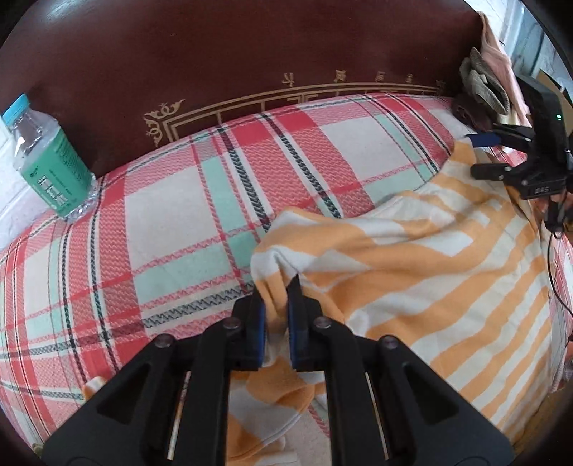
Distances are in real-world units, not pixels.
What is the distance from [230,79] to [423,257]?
23.8cm

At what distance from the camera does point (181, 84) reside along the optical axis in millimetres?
167

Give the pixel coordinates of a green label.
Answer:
(47,158)

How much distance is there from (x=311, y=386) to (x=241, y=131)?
0.219 m

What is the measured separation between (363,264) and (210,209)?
118mm

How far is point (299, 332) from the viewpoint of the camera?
0.252 feet

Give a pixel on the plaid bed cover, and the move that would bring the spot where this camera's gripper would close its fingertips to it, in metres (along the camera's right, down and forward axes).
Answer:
[179, 222], offset (-0.076, -0.038, 0.028)

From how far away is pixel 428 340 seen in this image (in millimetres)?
111

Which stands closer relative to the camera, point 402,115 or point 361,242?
point 361,242

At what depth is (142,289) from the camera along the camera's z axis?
13.4cm

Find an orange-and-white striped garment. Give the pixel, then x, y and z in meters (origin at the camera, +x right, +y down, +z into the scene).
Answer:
(423, 265), at (0.106, 0.028, 0.134)

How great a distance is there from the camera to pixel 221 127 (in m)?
0.213

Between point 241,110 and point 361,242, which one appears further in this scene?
point 241,110

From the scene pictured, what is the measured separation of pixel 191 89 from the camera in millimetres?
177

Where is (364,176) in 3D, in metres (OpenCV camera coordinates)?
(0.076, -0.045, 0.181)

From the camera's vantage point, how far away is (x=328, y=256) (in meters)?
0.140

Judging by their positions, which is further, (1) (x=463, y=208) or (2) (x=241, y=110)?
(2) (x=241, y=110)

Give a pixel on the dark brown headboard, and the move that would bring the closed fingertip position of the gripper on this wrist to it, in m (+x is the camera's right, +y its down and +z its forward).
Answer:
(251, 47), offset (-0.026, -0.210, 0.031)

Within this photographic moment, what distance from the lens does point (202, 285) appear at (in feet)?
0.454

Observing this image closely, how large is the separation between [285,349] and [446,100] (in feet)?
1.540

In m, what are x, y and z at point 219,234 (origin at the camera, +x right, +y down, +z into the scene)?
(-0.042, 0.006, 0.155)
